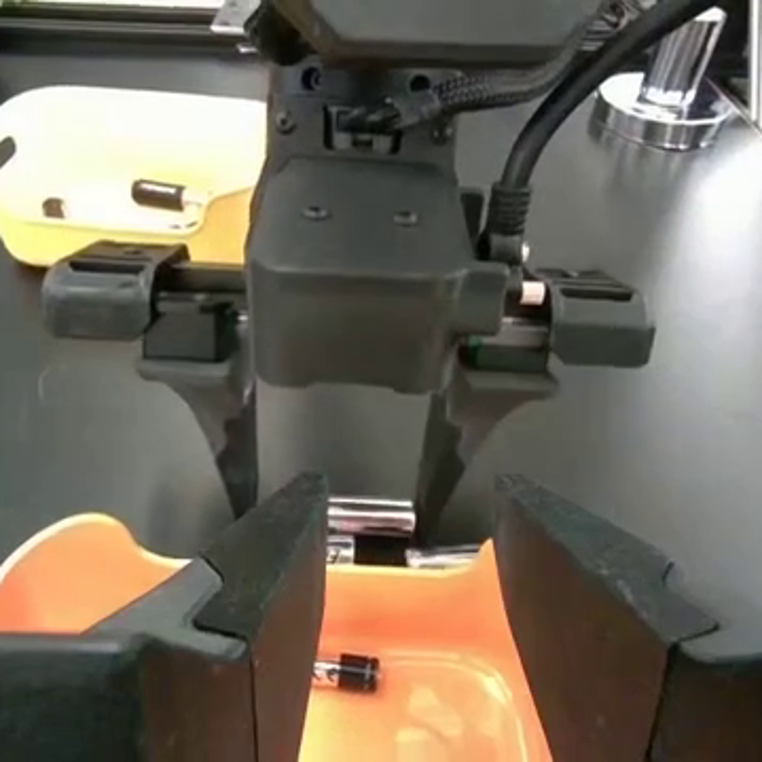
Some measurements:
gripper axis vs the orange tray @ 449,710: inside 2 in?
No.

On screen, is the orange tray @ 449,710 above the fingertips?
No.

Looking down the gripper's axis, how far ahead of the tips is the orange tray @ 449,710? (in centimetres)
6.8 cm.

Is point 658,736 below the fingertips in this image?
Yes.

